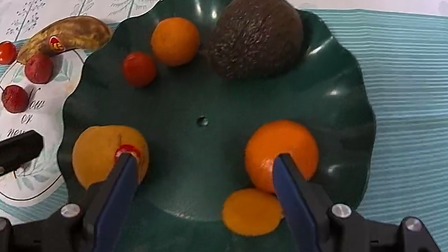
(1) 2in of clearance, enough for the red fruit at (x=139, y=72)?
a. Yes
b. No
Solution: a
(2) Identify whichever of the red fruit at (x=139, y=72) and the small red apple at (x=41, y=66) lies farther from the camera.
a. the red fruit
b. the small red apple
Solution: b
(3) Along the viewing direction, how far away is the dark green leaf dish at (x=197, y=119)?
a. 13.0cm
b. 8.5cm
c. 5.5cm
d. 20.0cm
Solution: d
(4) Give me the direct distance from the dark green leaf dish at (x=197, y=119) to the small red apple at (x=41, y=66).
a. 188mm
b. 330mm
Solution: a
